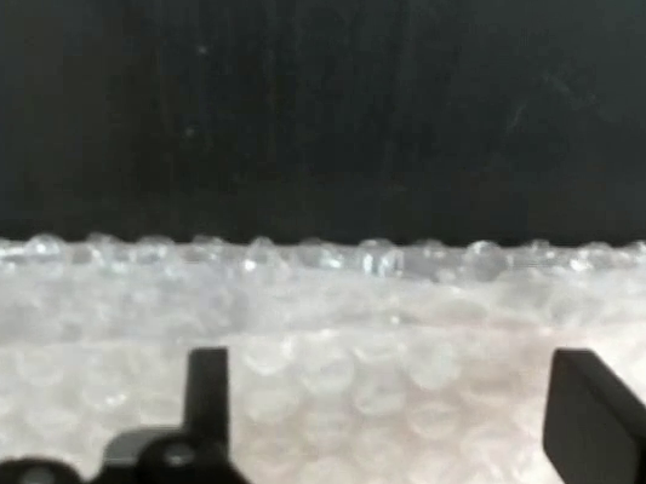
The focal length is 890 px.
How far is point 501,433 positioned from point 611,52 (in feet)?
0.260

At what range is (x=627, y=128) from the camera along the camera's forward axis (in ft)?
0.575

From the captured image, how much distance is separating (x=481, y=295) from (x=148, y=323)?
6.6cm

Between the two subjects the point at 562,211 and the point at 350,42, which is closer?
the point at 350,42

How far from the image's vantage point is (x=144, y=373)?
0.584 ft

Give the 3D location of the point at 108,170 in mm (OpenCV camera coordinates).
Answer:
(-40, -14, 165)

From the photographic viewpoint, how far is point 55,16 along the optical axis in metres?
0.152

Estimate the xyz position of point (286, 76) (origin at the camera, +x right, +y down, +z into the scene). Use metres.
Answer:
(-0.007, -0.030, 0.162)

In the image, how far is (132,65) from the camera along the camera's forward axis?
0.516 feet

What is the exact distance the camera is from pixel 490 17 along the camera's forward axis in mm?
163

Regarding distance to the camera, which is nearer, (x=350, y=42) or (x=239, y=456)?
(x=350, y=42)

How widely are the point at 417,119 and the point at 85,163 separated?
0.204ft

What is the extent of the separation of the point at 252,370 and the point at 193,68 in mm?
62

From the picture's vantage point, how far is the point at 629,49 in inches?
6.64

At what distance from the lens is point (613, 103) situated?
6.80 inches

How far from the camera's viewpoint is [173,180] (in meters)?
0.168

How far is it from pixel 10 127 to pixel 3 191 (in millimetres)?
13

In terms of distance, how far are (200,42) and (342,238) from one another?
4.8 centimetres

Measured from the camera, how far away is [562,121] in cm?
17.3

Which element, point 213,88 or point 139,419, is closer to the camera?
point 213,88

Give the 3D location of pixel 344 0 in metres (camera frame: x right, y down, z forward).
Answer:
(0.003, -0.042, 0.158)
